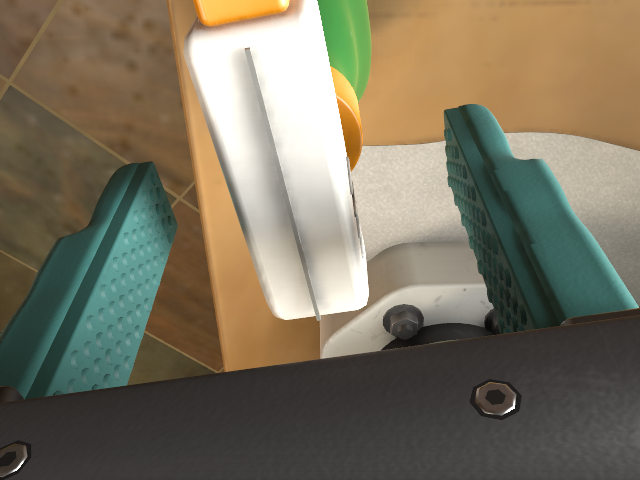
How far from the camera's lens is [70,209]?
57.24 inches

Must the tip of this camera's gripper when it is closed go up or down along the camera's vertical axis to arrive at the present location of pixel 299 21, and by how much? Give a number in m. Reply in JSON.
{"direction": "up", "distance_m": 0.019}

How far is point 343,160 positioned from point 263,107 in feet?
0.076

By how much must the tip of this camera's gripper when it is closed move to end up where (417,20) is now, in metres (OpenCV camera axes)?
(0.056, -0.098, 0.170)

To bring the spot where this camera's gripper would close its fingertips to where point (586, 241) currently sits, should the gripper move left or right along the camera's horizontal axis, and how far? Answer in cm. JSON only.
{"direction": "right", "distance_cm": 4.5}

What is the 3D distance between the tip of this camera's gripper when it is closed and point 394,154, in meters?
0.223

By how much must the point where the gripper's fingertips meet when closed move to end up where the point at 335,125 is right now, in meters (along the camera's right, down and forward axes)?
(0.007, -0.004, -0.036)

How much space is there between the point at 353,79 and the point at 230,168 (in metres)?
0.102

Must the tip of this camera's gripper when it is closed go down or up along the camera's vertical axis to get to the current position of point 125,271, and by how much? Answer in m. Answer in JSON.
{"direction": "down", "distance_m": 0.024}

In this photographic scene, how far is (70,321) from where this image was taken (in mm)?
103

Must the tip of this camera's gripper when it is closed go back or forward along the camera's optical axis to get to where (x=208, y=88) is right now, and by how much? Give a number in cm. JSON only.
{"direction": "back", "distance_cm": 4.4}

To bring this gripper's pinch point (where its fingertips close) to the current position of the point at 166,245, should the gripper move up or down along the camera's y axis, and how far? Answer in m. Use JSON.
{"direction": "down", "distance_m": 0.019}

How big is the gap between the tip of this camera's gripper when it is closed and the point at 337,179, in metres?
0.032

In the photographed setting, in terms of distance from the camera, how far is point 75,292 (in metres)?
0.109

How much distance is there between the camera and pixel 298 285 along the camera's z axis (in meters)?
0.138

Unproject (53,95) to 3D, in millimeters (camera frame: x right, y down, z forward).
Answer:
(-561, -304, 1288)

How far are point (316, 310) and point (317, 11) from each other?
65mm

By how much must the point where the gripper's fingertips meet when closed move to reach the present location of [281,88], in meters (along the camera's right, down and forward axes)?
(-0.003, -0.010, -0.044)

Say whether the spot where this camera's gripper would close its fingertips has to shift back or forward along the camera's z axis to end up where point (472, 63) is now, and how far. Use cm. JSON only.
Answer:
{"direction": "forward", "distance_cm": 18.4}

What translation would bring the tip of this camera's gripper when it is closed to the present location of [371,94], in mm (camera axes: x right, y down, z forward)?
(33, -65, 193)
